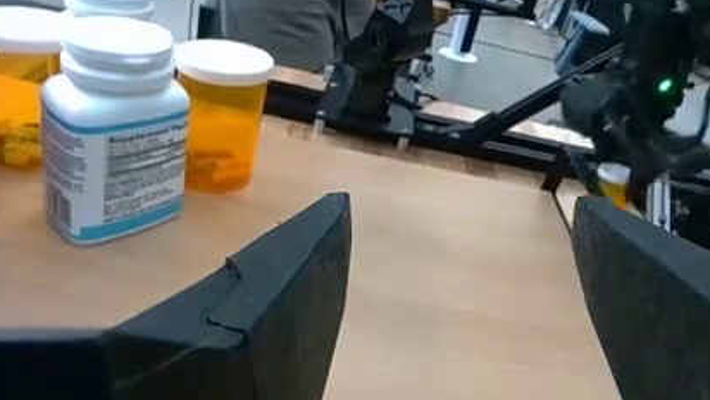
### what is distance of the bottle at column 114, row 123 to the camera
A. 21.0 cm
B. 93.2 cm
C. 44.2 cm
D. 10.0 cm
A

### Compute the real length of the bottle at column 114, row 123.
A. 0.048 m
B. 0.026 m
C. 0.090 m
C

